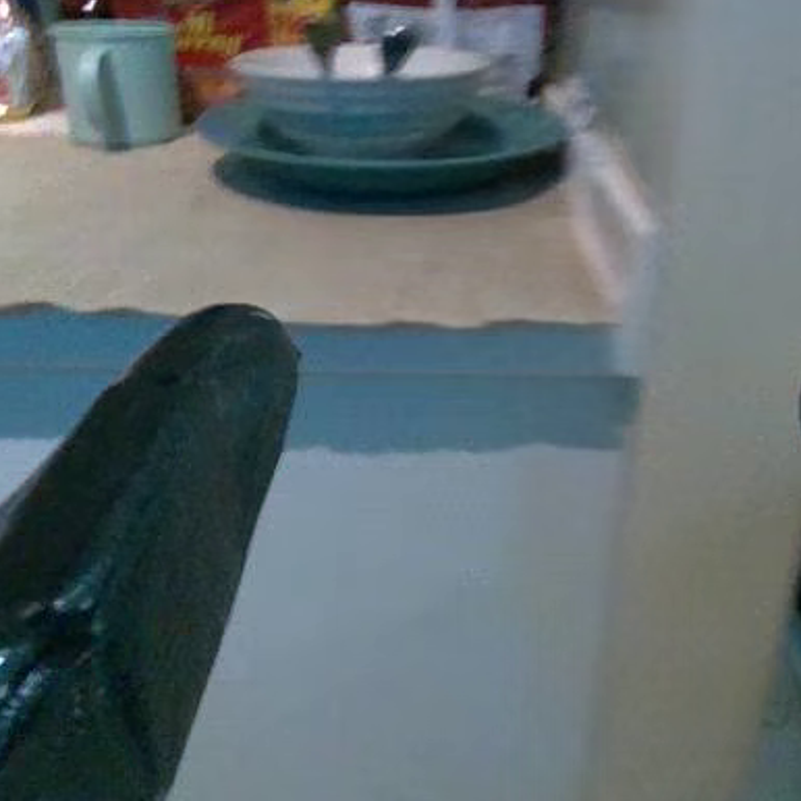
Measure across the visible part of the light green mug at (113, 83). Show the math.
Actual size: about 7.6 cm
Edges: (64, 88), (177, 77)
Size in pixels = sqrt((177 - 64)^2 + (88 - 77)^2) = 114 px
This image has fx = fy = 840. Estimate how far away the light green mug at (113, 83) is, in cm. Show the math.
Depth = focal length * actual size / size in pixels = 840 * 7.6 / 114 = 56.0 cm
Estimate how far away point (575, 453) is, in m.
0.406
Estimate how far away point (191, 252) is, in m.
0.410
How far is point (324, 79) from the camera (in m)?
0.460
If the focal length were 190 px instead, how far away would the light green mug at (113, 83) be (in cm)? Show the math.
Depth = focal length * actual size / size in pixels = 190 * 7.6 / 114 = 12.7 cm
